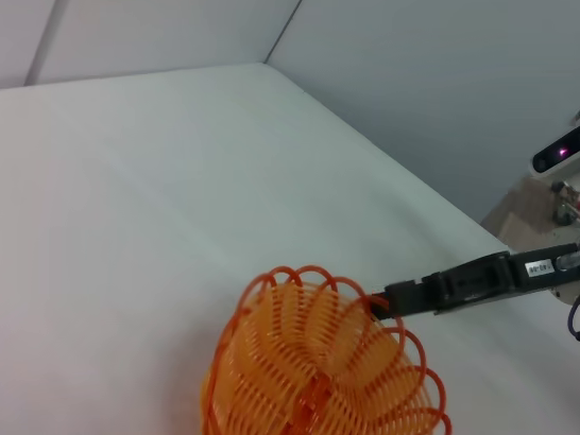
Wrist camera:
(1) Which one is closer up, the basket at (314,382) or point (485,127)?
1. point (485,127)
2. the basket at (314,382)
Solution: 2
